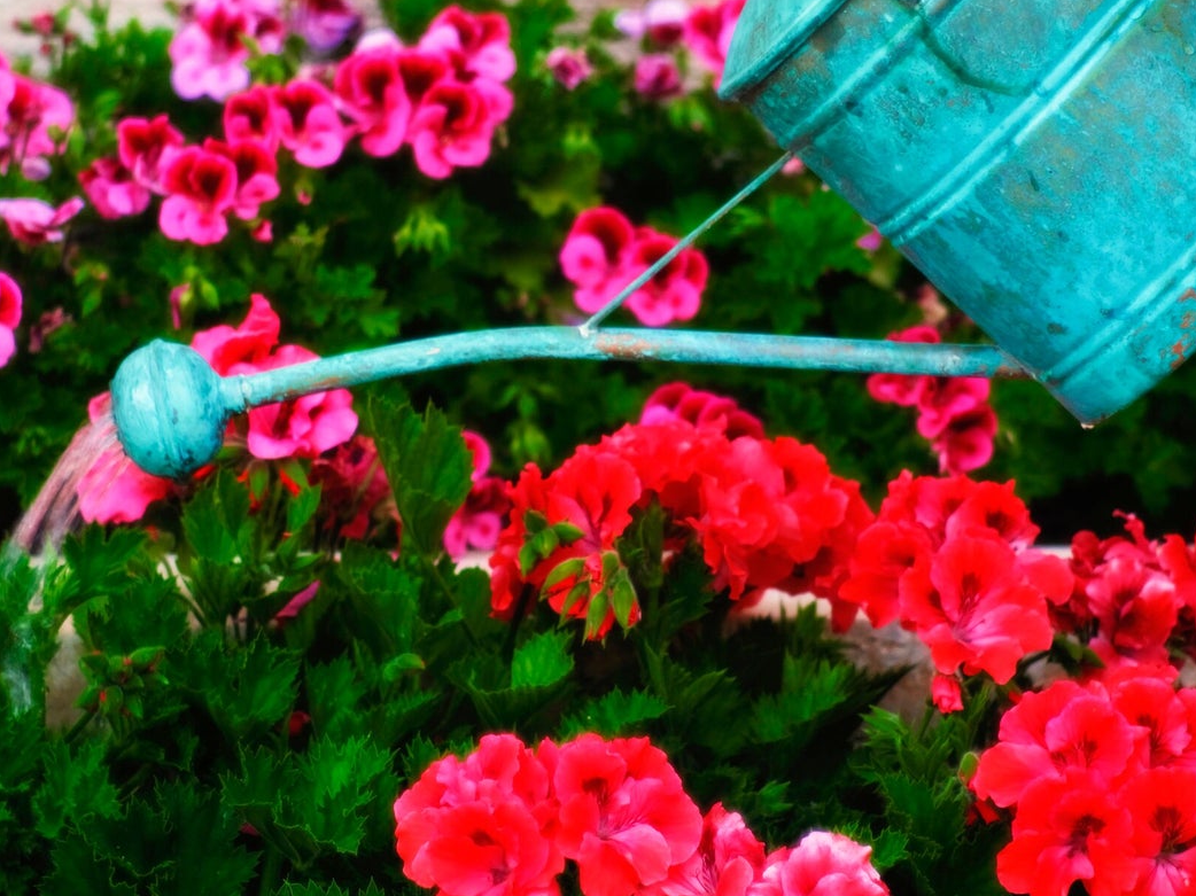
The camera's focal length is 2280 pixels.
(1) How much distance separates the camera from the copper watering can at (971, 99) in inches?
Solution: About 29.7 in.
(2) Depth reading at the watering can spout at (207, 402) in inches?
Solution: About 31.9 in.
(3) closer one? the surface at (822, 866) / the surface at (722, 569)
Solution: The surface at (822, 866).
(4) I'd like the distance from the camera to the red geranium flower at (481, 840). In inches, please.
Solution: About 30.4 in.
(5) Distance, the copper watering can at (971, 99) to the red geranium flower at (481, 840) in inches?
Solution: About 11.8 in.
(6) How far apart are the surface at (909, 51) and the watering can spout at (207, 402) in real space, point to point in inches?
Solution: About 10.8 in.
